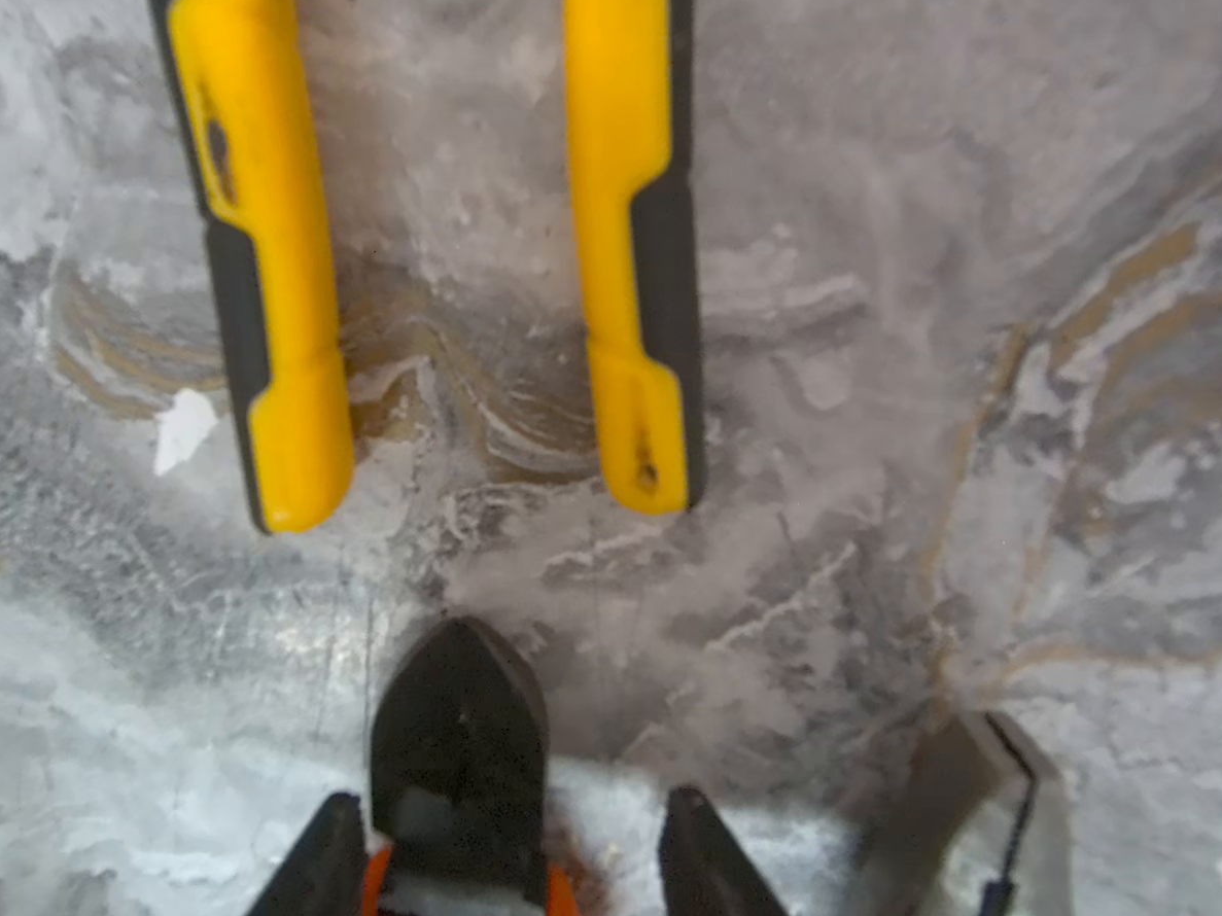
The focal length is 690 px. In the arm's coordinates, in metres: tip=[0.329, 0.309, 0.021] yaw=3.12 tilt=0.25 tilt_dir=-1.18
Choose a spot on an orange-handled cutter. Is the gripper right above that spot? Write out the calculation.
Orange-handled cutter: at (458, 738)
Spot straight below the gripper: (526, 834)
Error right in the image: about -0.008 m
Error up in the image: about 0.016 m
Image right, in the arm's axes = (cos(yaw), sin(yaw)) = (cos(3.12), sin(3.12)) = (-1.000, 0.022)
Image up, in the arm's axes = (-sin(yaw), cos(yaw)) = (-0.022, -1.000)
Move = error right * image right + error up * image up = -0.008 * (-1.000, 0.022) + 0.016 * (-0.022, -1.000) = (0.008, -0.016) m
Goal = tip + move = (0.329, 0.309) + (0.008, -0.016) = (0.337, 0.293) m
Distance to move = sqrt(0.008^2 + (-0.016)^2) = 0.018 m
Lined up (within 0.02 m)? 0.018 < 0.02, so yes
